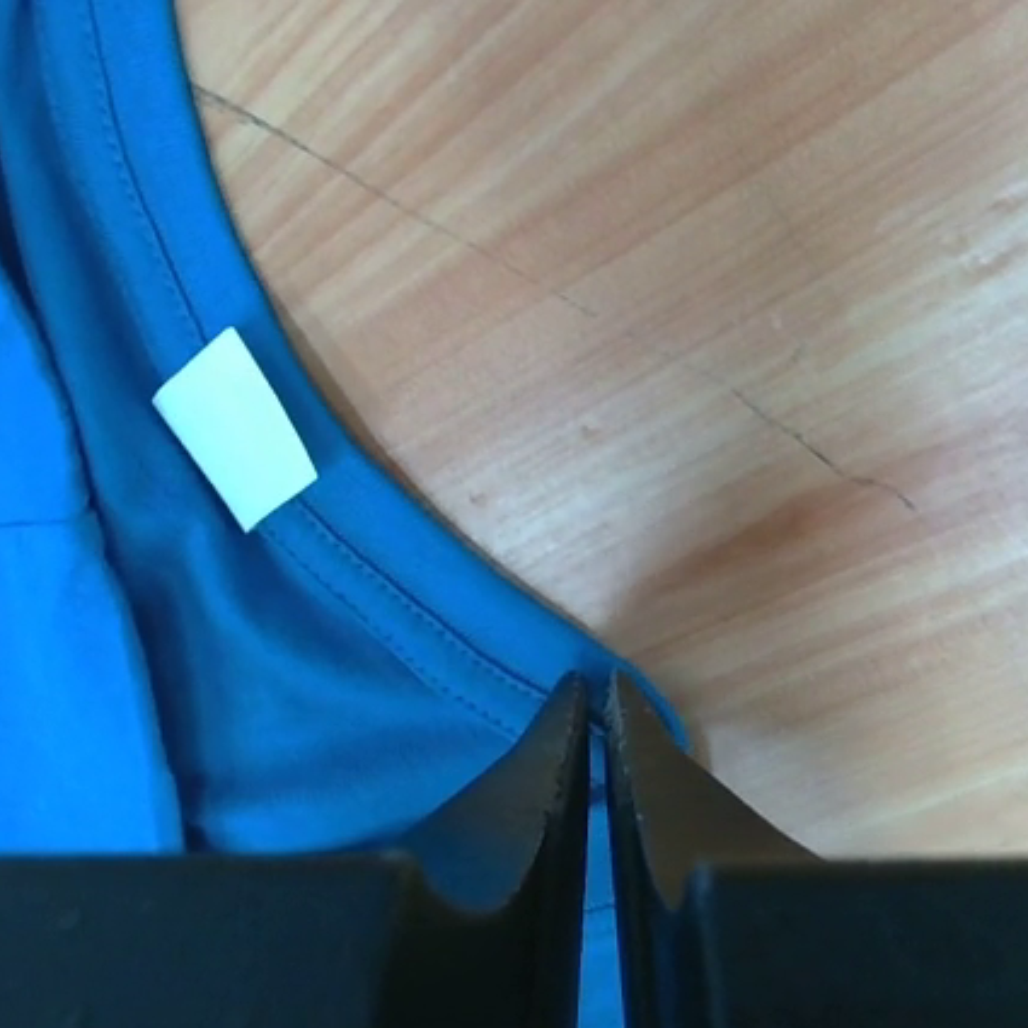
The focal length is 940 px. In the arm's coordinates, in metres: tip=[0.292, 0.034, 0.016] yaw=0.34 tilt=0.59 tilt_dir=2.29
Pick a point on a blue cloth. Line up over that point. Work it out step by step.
Blue cloth: at (88, 666)
Where the gripper would land: (600, 702)
Gap right in the picture ≈ -0.095 m
Gap up in the picture ≈ -0.001 m
Picture right, in the arm's axes = (cos(yaw), sin(yaw)) = (cos(0.34), sin(0.34)) = (0.943, 0.333)
Picture up, in the arm's axes = (-sin(yaw), cos(yaw)) = (-0.333, 0.943)
Move = gap right · picture right + gap up · picture up = -0.095 · (0.943, 0.333) + (-0.001) · (-0.333, 0.943) = (-0.089, -0.033) m
Target = tip + move = (0.292, 0.034) + (-0.089, -0.033) = (0.203, 0.001) m
Length of the move = √((-0.089)² + (-0.033)²) = 0.095 m
Already lined up (within 0.02 m)? 0.095 ≥ 0.02, so no
